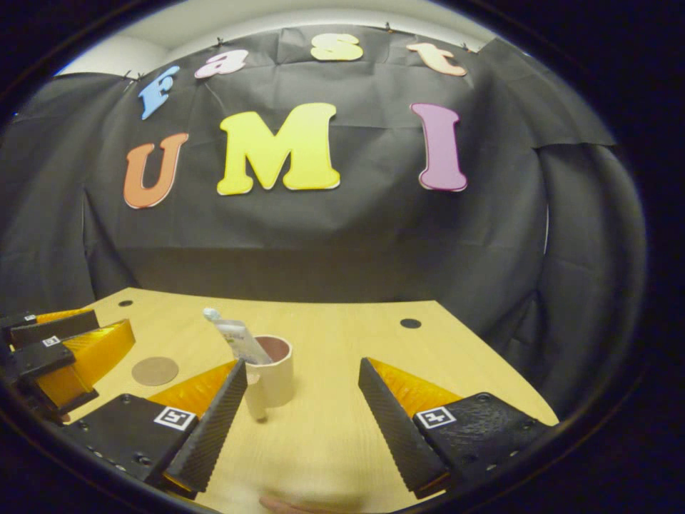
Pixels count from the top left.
Prompt: Can you estimate how far the surface at [169, 177] is from the cup near [274, 371]?
Response: 74.5 cm

Prompt: Could you check if the round coaster near [155, 370] is closer to the camera than 20 cm? (yes/no)
Response: No

Prompt: distance from the toothpaste tube near [235, 337] to the round coaster near [155, 370]?
Response: 25.7 cm

